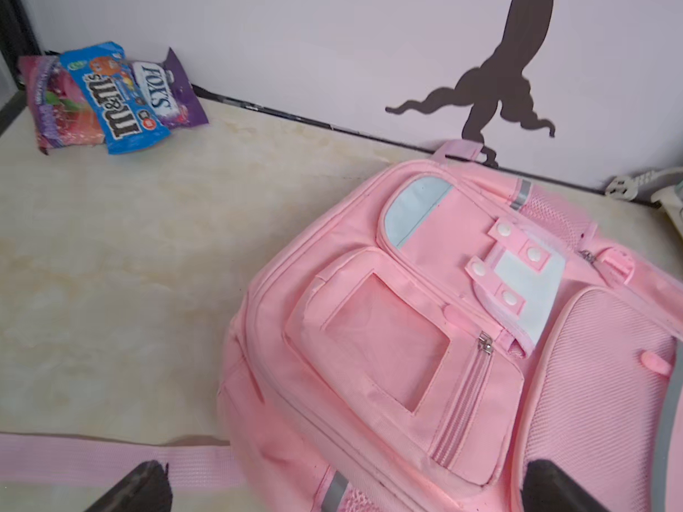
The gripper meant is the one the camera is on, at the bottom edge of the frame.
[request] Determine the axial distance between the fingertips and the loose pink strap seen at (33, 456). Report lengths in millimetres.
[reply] 106 mm
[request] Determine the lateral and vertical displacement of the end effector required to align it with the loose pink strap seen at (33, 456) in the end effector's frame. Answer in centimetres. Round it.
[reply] left 20 cm, down 12 cm
